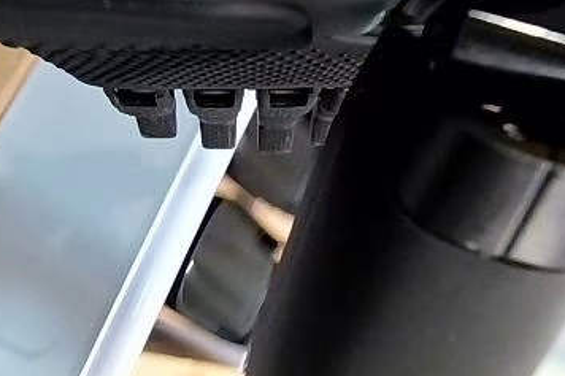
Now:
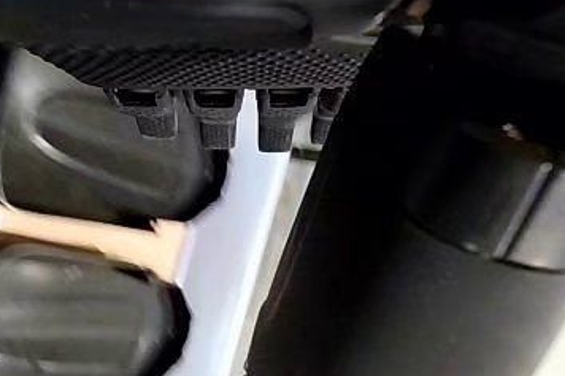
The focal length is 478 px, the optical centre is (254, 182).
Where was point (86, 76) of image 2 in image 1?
on the gripper
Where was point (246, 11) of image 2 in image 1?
on the gripper
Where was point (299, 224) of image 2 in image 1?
on the gripper
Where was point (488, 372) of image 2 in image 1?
on the gripper
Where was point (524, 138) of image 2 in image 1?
on the gripper
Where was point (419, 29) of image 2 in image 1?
on the gripper
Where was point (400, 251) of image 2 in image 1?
on the gripper
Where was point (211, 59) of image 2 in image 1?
on the gripper
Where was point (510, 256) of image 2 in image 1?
on the gripper
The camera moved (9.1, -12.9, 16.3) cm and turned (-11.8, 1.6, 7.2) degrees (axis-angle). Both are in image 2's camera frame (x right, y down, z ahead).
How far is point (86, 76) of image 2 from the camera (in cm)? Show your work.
In image 1: it moves with the camera, so can't triangulate
Depth ≈ 8.9 cm
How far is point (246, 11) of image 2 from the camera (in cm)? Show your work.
In image 1: it moves with the camera, so can't triangulate
Depth ≈ 5.1 cm
